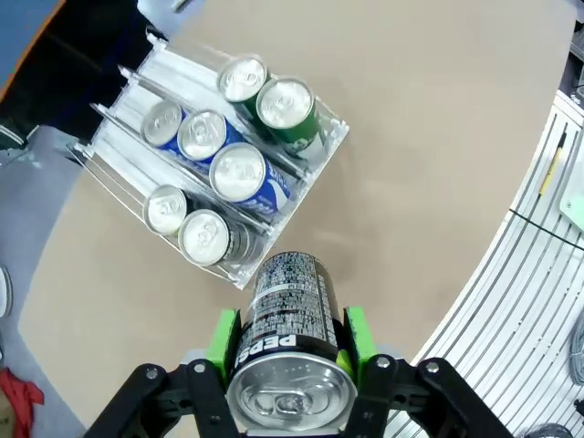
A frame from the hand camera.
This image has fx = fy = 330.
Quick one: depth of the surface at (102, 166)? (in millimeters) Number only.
487

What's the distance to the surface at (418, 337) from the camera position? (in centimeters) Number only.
36.4

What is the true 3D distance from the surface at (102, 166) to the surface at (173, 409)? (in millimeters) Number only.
506

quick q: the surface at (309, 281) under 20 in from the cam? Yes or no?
Yes

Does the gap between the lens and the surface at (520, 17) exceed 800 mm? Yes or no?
No

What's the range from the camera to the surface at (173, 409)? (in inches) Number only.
3.8

